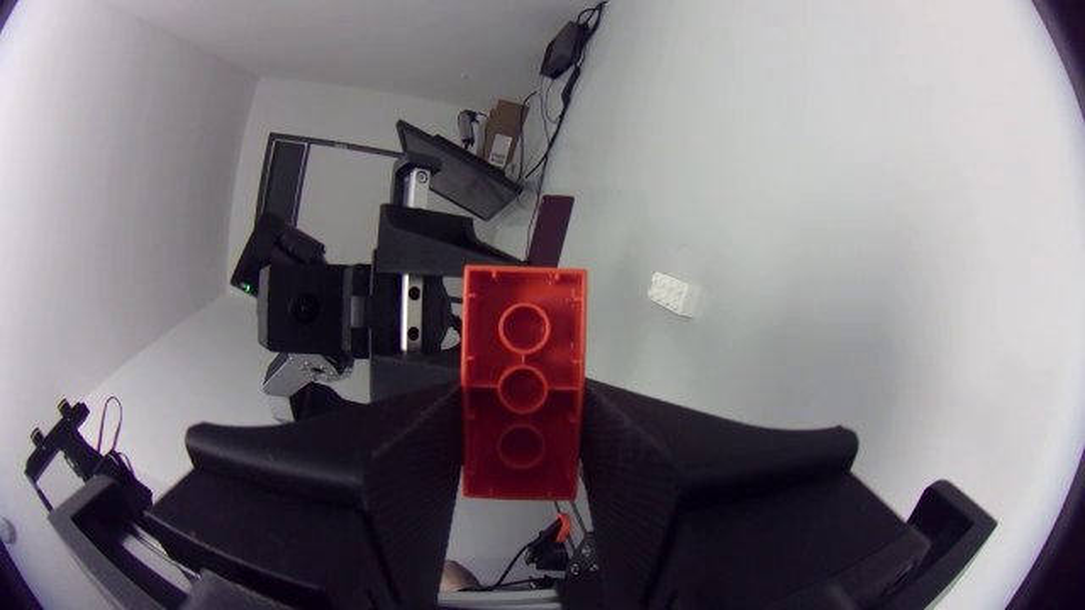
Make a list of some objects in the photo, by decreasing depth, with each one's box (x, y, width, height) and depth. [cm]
1. cardboard box: [481, 100, 43, 69], 219.3 cm
2. black monitor: [397, 120, 125, 100], 112.9 cm
3. black power adapter: [541, 20, 47, 60], 91.2 cm

